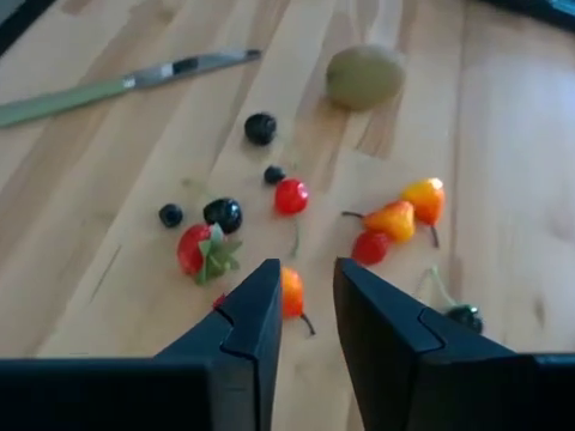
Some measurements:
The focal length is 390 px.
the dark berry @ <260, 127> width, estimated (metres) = 0.023
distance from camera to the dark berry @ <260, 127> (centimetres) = 29.0
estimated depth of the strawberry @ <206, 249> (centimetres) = 22.6
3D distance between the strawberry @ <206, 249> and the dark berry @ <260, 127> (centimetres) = 11.0
